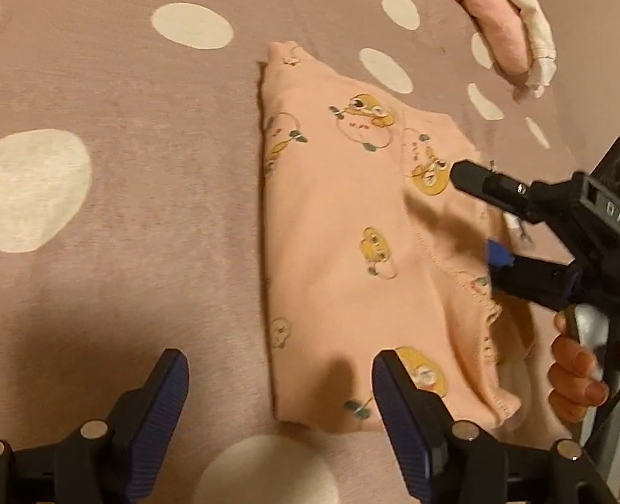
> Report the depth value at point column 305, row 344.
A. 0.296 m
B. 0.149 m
B.
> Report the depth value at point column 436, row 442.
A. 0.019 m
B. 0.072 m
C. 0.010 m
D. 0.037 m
B.
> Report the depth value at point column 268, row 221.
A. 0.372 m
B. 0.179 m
B.
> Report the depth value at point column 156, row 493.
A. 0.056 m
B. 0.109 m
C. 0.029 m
B.
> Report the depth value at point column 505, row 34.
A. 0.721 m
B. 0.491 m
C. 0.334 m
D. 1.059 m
B.
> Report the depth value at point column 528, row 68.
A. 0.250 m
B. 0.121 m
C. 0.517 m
C.
